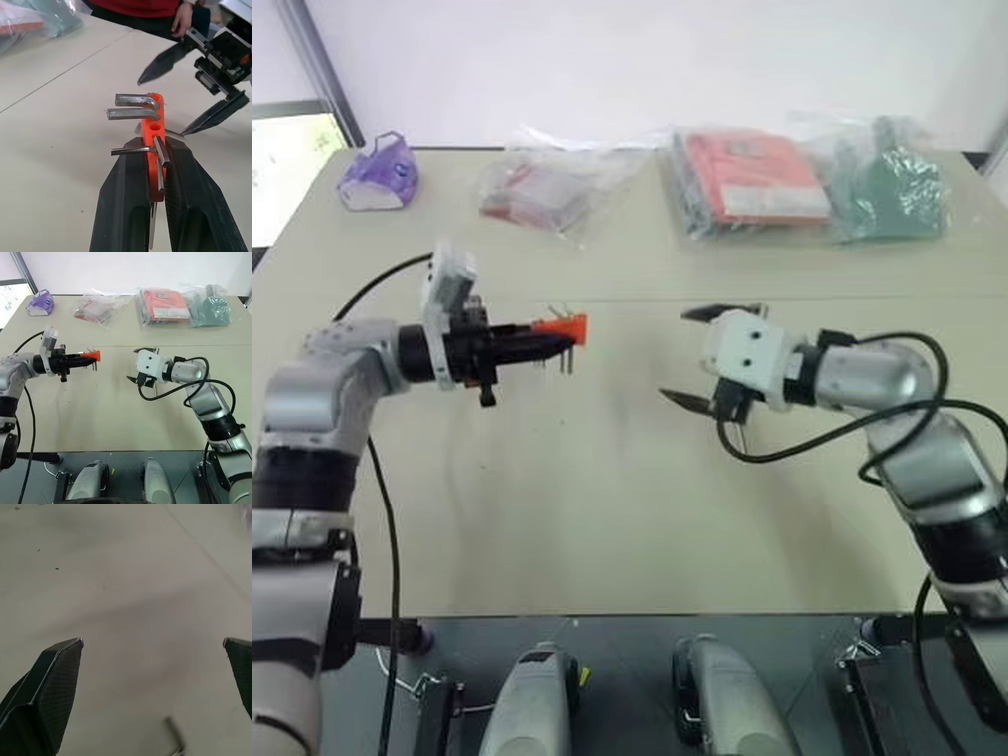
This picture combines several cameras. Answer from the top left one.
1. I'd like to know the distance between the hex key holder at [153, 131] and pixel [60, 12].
About 0.531 meters
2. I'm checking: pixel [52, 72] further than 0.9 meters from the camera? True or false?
False
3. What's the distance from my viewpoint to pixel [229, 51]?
About 0.199 meters
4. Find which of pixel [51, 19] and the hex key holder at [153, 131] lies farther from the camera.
Pixel [51, 19]
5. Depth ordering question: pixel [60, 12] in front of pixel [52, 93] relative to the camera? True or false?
False
